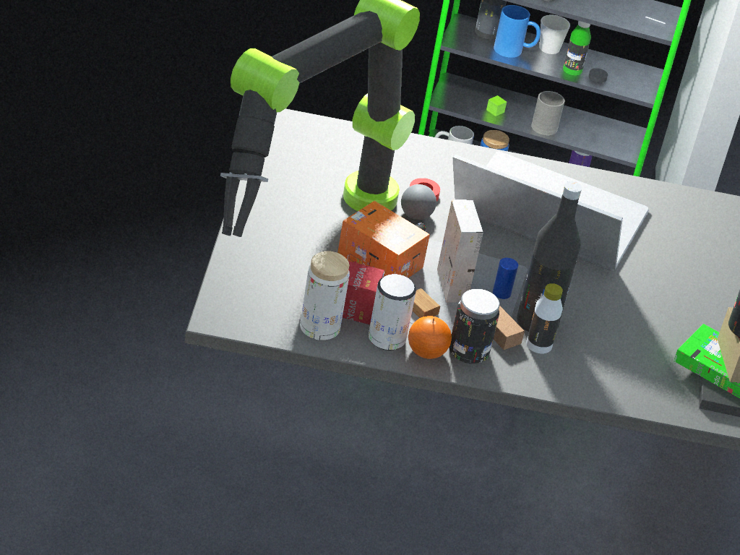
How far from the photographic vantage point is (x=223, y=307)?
3.078 metres

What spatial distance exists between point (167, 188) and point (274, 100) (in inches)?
63.73

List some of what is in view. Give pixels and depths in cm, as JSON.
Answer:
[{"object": "jar", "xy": [475, 326], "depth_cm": 299.2}, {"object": "laptop", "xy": [540, 204], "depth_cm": 320.4}]

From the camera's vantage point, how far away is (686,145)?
438.8 centimetres

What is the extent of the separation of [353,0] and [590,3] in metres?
1.132

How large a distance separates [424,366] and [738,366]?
0.530m

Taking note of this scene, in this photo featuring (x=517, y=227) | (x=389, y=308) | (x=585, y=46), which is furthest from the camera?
(x=585, y=46)

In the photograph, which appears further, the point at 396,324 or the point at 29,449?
the point at 29,449

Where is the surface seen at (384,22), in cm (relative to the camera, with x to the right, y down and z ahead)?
(2.4, -43.4, 302.8)

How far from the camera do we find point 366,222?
3.187 meters

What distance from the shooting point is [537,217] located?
3255 mm

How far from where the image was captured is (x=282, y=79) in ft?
9.622

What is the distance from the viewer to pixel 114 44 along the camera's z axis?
16.357 feet

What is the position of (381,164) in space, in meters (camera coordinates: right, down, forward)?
(0.021, -0.209, 3.285)

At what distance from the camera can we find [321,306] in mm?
2991

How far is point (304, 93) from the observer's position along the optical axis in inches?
194.06

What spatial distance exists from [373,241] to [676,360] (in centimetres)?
56.9

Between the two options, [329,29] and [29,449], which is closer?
[329,29]
